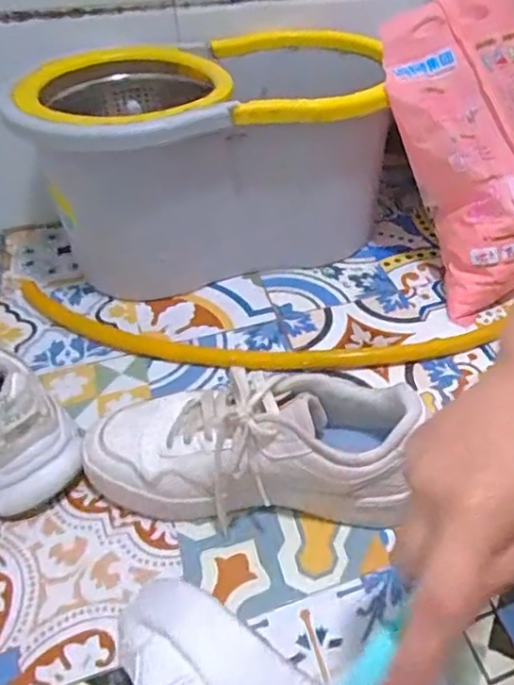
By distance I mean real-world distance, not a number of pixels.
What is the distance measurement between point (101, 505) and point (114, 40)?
0.52 m

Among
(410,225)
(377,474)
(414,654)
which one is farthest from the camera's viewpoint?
(410,225)

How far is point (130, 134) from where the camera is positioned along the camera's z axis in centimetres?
56.3

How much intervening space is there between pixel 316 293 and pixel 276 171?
0.15 metres

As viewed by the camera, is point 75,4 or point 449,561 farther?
point 75,4

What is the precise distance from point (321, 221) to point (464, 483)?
512mm

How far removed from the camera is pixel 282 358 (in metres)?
0.64

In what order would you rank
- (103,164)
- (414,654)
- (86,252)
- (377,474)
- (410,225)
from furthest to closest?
(410,225) → (86,252) → (103,164) → (377,474) → (414,654)

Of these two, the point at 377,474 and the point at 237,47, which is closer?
the point at 377,474

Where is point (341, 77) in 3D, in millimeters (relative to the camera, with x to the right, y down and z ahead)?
(111, -350, 776)

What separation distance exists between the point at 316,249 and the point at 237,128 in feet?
0.67

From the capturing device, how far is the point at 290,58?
2.470 feet

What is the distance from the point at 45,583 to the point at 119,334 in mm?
255

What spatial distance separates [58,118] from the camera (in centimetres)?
59.0

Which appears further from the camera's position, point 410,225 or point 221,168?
point 410,225

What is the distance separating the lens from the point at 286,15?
73.5cm

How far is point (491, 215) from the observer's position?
62.4 cm

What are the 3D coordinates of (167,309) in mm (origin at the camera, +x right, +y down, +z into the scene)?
(-100, -40, 722)

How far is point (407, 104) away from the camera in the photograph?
614mm

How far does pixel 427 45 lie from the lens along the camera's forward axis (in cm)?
63.3

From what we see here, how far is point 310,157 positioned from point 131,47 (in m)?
0.27

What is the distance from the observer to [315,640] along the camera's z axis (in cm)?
45.9

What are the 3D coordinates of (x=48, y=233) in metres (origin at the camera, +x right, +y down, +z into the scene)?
(-0.278, -0.150, 0.856)
